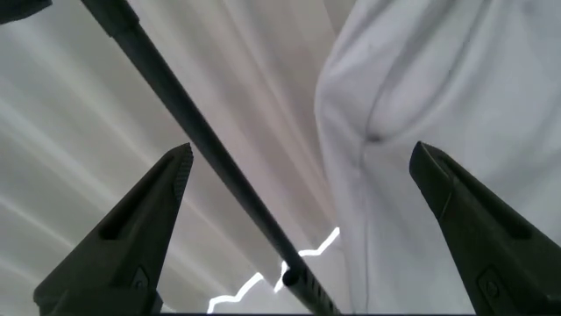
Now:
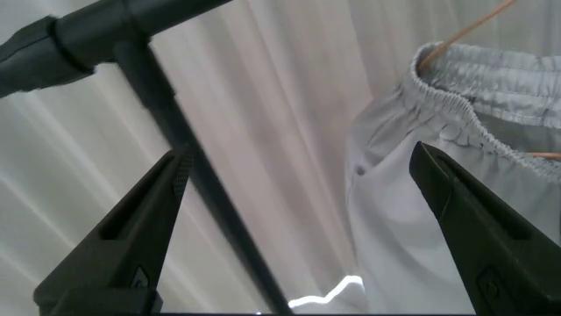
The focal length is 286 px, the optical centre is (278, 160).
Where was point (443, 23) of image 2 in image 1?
out of view
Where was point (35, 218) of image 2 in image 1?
[12, 214]
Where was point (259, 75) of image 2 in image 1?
[219, 34]
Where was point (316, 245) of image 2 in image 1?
[300, 199]
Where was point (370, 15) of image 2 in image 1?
out of view
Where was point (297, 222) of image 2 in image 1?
[279, 179]
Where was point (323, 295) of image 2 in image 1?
[315, 248]
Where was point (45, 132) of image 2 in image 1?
[1, 122]
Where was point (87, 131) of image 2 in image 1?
[49, 115]
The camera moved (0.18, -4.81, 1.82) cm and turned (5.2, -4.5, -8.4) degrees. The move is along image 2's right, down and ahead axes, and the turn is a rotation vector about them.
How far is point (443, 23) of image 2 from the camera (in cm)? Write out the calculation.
Same point in image 1: out of view, so can't triangulate
Depth by eye ≈ 76.9 cm
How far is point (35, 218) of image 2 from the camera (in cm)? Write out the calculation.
Same point in image 1: (12, 214)
Lens distortion: too large to triangulate
Depth by eye ≈ 81.9 cm
